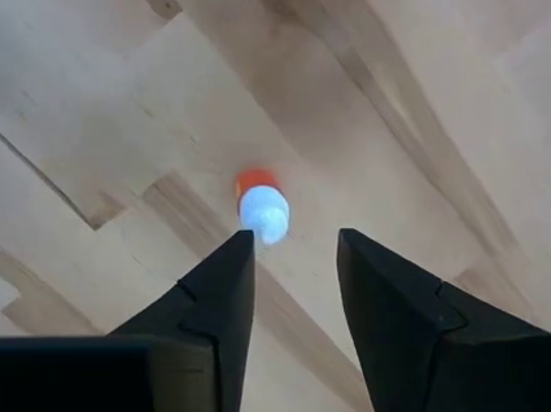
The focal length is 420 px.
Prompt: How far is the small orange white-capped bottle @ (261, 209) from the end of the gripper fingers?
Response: 0.046 m

